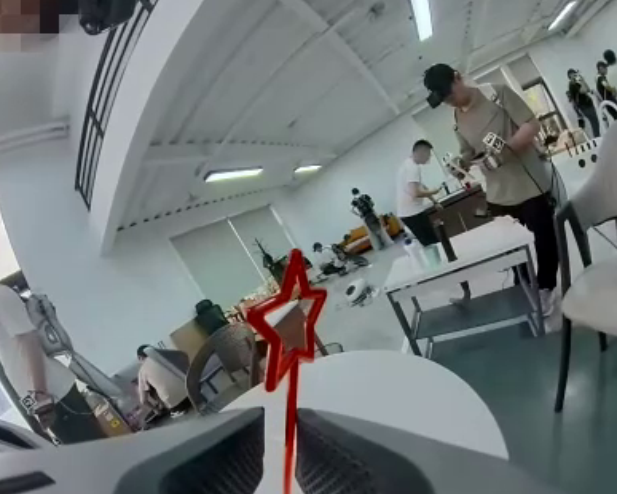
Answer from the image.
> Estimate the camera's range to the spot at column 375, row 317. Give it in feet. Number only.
8.3
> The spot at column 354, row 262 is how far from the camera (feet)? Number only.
16.1
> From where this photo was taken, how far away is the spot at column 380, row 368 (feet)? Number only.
1.1
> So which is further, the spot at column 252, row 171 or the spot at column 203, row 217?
spot at column 203, row 217
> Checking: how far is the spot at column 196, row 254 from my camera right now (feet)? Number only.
14.1
